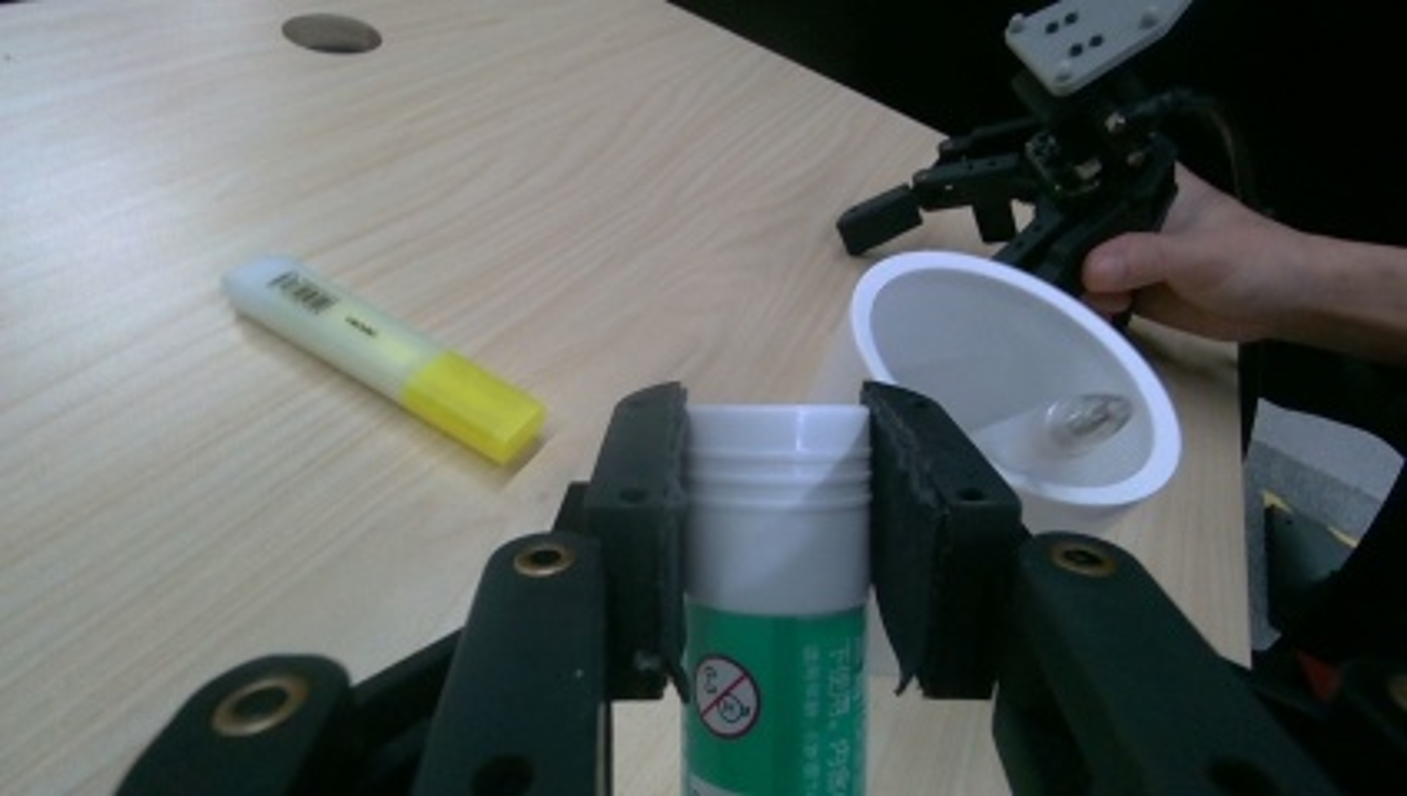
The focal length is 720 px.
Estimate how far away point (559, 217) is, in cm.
33.2
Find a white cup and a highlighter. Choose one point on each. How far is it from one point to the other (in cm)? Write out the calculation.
White cup: at (960, 330), depth ≈ 21.5 cm
Highlighter: at (320, 316), depth ≈ 23.8 cm
Gap across the image ≈ 20.4 cm
Depth gap = 23.8 − 21.5 = 2.3 cm
Straight-line distance = √(gap across the image² + depth gap²) = √(20.4² + 2.3²) = 20.5 cm
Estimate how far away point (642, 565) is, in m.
0.075
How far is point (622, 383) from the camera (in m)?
0.273
